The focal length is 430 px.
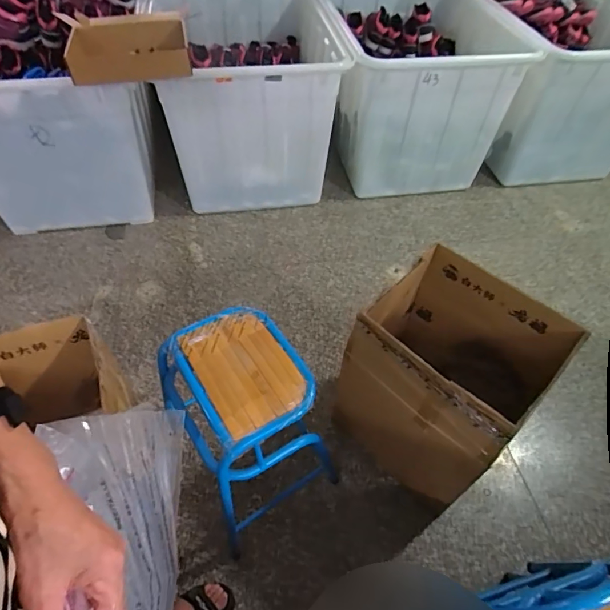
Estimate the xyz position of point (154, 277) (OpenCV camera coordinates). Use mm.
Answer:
(-608, -112, 1752)

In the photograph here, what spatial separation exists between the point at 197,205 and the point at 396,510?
1.45 meters

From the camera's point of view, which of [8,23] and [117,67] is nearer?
[117,67]

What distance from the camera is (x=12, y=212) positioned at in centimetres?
176.2

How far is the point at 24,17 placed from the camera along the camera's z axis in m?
1.73

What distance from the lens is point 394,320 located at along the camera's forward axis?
52.52 inches

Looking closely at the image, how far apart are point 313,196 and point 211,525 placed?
4.476 ft

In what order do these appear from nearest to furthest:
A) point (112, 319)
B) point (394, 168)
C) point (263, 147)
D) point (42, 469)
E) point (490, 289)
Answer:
point (42, 469)
point (490, 289)
point (112, 319)
point (263, 147)
point (394, 168)

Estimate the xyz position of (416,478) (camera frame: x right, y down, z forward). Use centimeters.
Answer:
(29.5, 46.0, 115.1)

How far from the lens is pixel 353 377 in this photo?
112.1 cm

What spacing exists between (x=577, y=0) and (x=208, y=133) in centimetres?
170.9

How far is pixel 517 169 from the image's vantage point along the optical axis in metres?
2.03

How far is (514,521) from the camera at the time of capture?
1180mm

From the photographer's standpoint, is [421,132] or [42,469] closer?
[42,469]

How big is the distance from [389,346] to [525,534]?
71.6cm

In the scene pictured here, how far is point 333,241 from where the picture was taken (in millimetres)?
1875

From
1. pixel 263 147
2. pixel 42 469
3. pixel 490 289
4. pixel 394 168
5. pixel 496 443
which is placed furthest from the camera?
pixel 394 168

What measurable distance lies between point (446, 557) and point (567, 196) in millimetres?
1679

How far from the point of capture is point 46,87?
4.557ft

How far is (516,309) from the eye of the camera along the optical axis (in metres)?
1.00

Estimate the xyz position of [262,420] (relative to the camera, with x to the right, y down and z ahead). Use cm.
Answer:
(-8.1, 22.1, 82.8)

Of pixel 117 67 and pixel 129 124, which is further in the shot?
pixel 129 124

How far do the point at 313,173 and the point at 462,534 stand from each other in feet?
4.62
